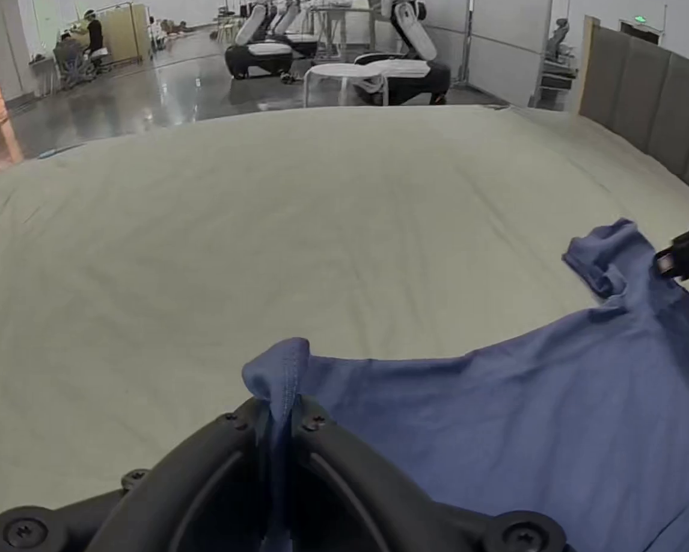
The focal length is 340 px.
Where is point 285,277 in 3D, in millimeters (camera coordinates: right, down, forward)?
(-58, 2, 333)

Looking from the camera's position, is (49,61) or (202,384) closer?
(202,384)

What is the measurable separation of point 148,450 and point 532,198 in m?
0.582

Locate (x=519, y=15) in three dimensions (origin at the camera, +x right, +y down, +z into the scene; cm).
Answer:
(156.1, -205.0, 204.9)

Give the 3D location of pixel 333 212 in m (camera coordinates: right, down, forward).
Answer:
(-0.012, -0.080, 0.426)

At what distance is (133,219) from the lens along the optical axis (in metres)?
0.398

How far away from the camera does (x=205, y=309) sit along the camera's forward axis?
29.6 centimetres

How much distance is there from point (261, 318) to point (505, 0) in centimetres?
332.3

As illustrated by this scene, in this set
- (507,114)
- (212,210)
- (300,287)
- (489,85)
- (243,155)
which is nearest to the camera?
(300,287)

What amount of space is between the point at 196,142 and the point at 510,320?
633mm

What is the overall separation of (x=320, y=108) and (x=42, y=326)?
30.34 inches

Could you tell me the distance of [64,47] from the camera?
3511mm

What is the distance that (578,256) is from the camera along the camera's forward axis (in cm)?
37.6

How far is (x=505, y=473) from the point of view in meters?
0.173

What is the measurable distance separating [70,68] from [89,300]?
6.734 m

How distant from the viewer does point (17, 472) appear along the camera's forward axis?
0.490 ft

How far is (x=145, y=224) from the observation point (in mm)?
390

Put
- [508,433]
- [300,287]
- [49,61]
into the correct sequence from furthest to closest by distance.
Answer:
1. [49,61]
2. [300,287]
3. [508,433]

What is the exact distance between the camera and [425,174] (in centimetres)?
52.0

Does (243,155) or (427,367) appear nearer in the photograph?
(427,367)

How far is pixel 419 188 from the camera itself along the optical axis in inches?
19.13

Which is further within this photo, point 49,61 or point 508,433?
point 49,61

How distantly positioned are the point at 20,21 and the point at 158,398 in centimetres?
739.7
